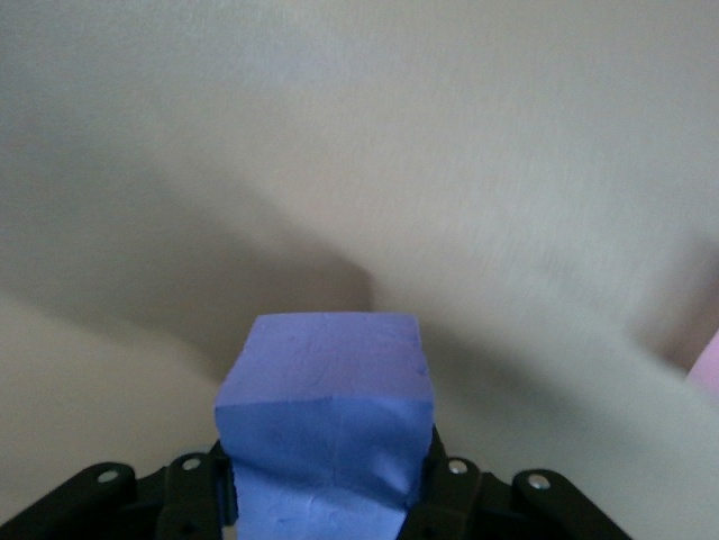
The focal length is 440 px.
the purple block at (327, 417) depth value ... 11.9cm.
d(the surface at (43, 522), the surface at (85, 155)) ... 13.8cm.
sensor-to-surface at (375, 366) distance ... 13.2cm.
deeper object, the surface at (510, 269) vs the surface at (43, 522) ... The surface at (510, 269).
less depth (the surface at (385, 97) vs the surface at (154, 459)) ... The surface at (385, 97).
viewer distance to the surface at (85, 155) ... 17.5cm.
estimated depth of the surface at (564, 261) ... 19.5cm.
